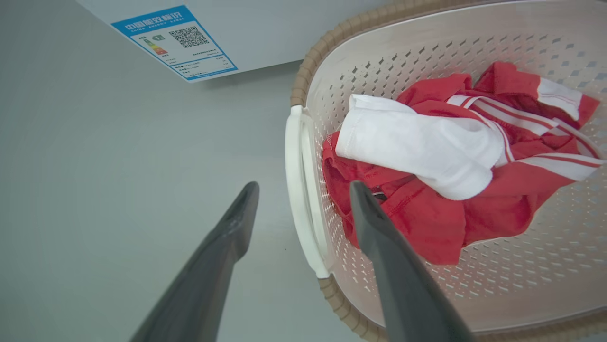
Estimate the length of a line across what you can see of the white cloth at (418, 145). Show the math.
True span ≈ 12.8 cm
Edge pixels: (343, 123), (490, 167)
Span in pixels = √((490 − 343)² + (167 − 123)²) = 153 px
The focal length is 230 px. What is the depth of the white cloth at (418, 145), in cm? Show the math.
Distance = focal length × true span / span in pixels = 230 × 12.8 / 153 = 19.2 cm
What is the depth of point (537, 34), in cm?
18.8
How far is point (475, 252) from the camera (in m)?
0.250
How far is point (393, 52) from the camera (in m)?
0.200
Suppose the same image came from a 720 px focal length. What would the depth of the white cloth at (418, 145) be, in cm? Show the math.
Distance = focal length × true span / span in pixels = 720 × 12.8 / 153 = 60.2 cm
